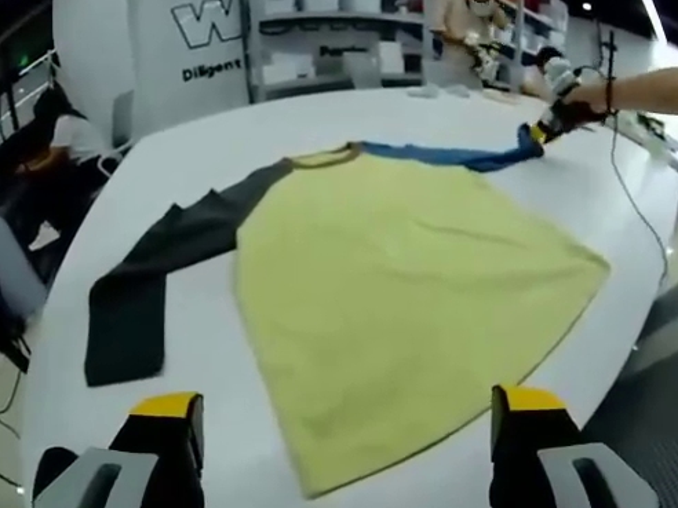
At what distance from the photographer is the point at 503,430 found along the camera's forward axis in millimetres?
71

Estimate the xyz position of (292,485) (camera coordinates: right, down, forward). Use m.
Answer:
(-0.027, 0.131, 0.126)

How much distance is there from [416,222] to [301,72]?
7.479 feet

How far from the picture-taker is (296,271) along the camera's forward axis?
26.1 cm

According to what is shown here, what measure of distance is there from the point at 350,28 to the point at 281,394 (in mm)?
3156

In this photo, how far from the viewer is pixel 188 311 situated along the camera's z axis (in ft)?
0.75

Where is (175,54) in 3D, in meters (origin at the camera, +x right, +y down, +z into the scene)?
(-1.395, -1.699, 1.763)

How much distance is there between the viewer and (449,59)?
128.0 cm

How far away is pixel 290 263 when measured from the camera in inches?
10.57

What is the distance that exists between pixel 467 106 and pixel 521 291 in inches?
35.05

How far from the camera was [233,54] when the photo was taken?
201.1 centimetres

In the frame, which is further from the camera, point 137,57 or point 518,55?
point 518,55

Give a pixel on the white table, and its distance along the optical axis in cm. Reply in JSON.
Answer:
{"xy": [174, 163], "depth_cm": 53.2}

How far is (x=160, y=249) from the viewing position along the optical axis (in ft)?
0.94

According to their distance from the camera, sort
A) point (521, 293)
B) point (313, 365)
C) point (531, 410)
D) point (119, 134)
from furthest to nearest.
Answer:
point (119, 134) → point (521, 293) → point (313, 365) → point (531, 410)

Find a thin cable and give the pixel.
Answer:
(633, 203)

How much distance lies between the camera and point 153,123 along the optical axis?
2.00m

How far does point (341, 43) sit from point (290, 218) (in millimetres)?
2883

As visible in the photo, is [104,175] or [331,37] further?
[331,37]
